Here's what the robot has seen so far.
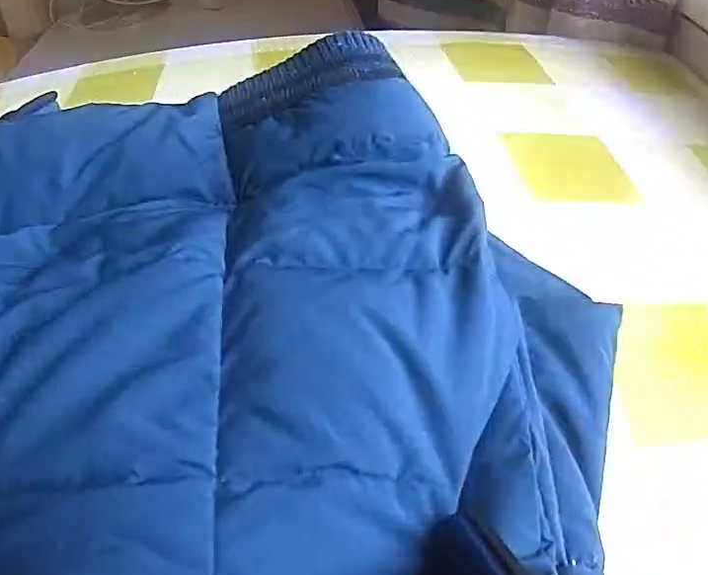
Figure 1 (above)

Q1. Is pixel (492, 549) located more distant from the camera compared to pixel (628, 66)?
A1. No

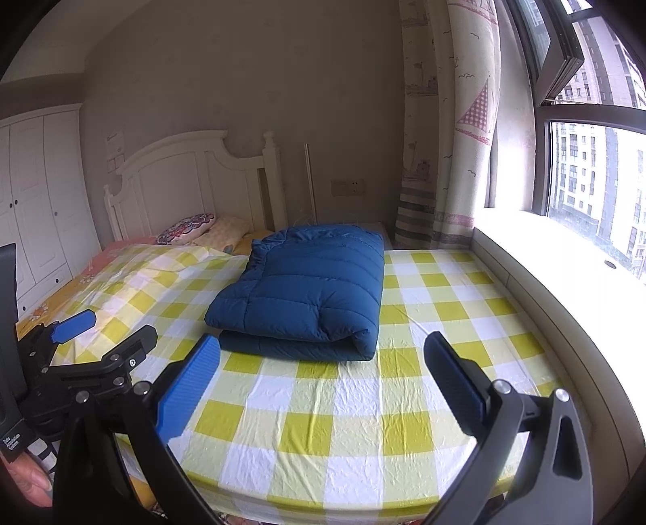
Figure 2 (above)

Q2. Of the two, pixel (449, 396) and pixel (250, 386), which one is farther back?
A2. Pixel (250, 386)

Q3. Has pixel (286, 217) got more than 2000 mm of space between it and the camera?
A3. No

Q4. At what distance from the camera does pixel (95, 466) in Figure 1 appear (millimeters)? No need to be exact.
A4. 100 mm

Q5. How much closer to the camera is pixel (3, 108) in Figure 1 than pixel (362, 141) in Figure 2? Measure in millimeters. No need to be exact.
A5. 817 mm

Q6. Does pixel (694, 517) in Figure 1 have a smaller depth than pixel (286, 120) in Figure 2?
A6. Yes

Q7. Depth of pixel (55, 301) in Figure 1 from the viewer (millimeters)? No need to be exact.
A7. 125 mm

